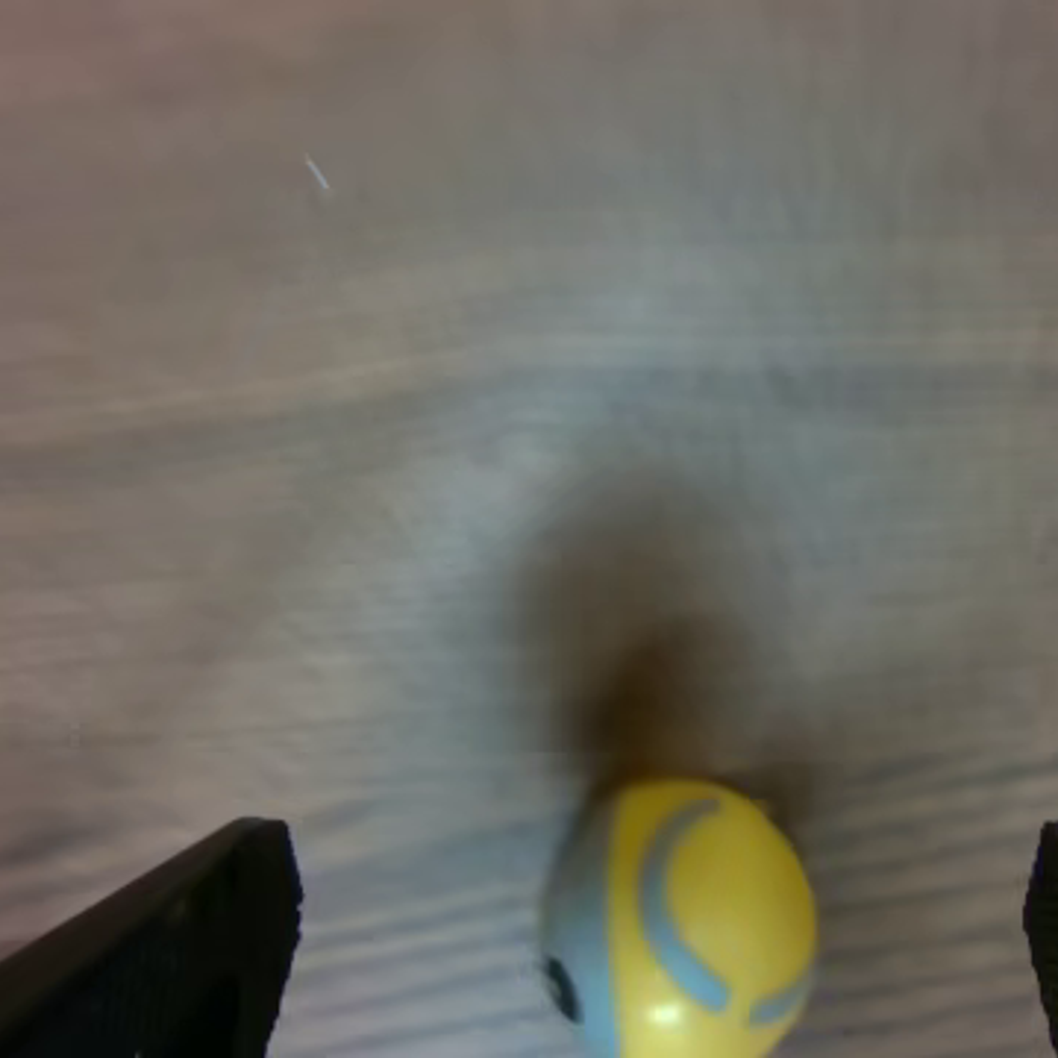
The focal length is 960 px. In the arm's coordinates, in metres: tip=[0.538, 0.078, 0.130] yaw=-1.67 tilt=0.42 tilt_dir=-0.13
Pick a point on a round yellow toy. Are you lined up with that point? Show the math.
Round yellow toy: at (677, 897)
Where the gripper would land: (640, 664)
Gap right in the picture ≈ 0.006 m
Gap up in the picture ≈ -0.035 m
Picture right, in the arm's axes = (cos(yaw), sin(yaw)) = (cos(-1.67), sin(-1.67)) = (-0.099, -0.995)
Picture up, in the arm's axes = (-sin(yaw), cos(yaw)) = (0.995, -0.099)
Move = gap right × picture right + gap up × picture up = 0.006 × (-0.099, -0.995) + (-0.035) × (0.995, -0.099) = (-0.035, -0.003) m
Target = tip + move = (0.538, 0.078) + (-0.035, -0.003) = (0.503, 0.075) m
Length of the move = √((-0.035)² + (-0.003)²) = 0.035 m
Lined up (within 0.02 m)? 0.035 ≥ 0.02, so no
